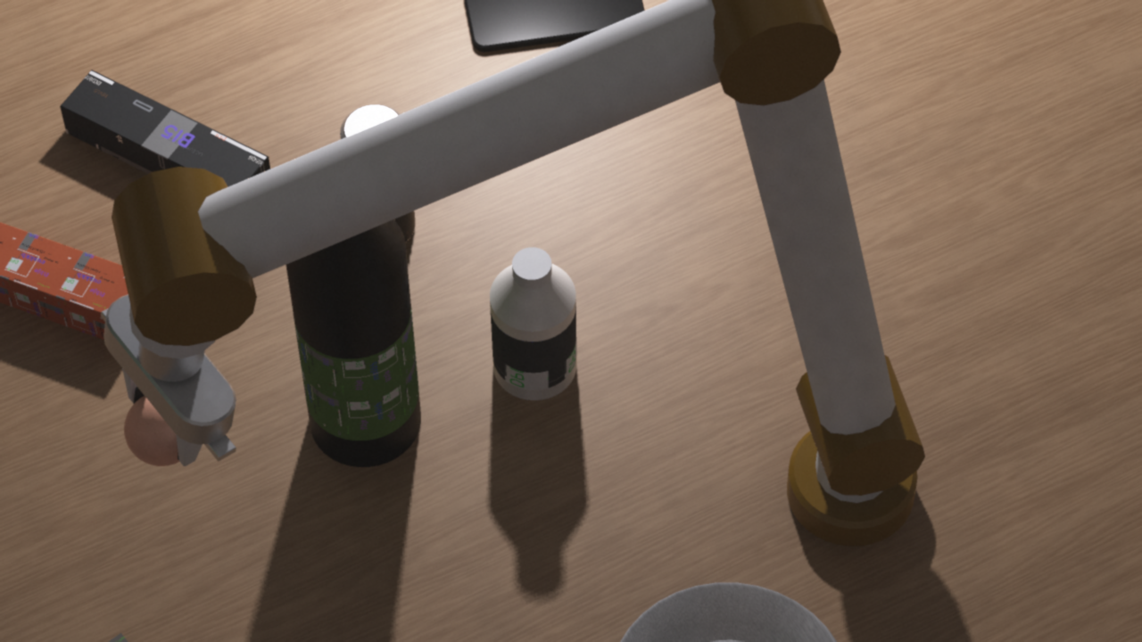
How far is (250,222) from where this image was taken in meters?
1.808

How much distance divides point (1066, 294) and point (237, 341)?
670 millimetres

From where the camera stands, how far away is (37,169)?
2502mm

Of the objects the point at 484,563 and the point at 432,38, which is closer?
the point at 484,563

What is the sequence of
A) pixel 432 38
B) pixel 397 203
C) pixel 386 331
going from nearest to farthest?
1. pixel 397 203
2. pixel 386 331
3. pixel 432 38

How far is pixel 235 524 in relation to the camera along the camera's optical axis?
2311mm

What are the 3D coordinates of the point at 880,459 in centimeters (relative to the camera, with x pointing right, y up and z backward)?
(22.8, -10.2, -220.6)

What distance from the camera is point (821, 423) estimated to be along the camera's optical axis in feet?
7.260

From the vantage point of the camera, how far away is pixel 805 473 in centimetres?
229.3

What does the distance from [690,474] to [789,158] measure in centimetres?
50.4

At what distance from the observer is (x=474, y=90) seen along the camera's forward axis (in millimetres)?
1803

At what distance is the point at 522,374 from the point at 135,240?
1.901 ft

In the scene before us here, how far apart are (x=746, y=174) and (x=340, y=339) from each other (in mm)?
459

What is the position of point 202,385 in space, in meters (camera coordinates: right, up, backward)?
(-0.237, -0.042, -1.923)

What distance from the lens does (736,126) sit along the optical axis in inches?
99.33

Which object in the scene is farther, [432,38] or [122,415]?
[432,38]

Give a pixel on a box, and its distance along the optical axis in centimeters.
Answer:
[153, 133], 247.5 centimeters

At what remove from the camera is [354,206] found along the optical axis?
1804 mm
